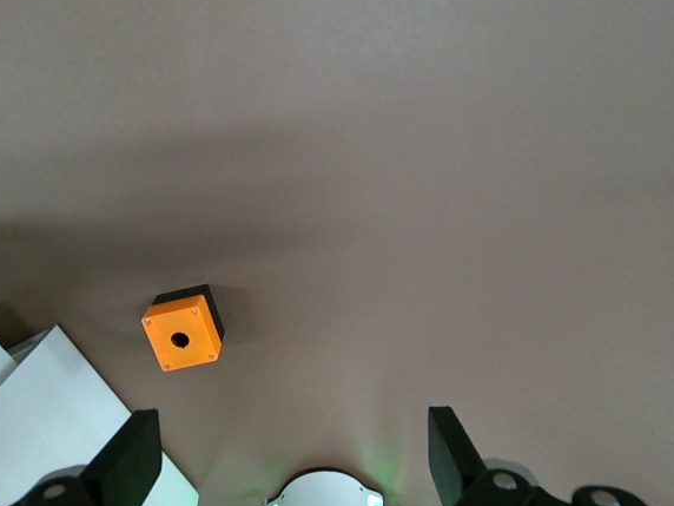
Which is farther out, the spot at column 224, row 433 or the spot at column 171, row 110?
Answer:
the spot at column 224, row 433
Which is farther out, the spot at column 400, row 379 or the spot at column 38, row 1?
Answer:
the spot at column 400, row 379
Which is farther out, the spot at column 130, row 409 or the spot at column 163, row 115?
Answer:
the spot at column 130, row 409
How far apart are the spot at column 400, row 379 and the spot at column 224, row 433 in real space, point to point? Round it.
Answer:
28cm
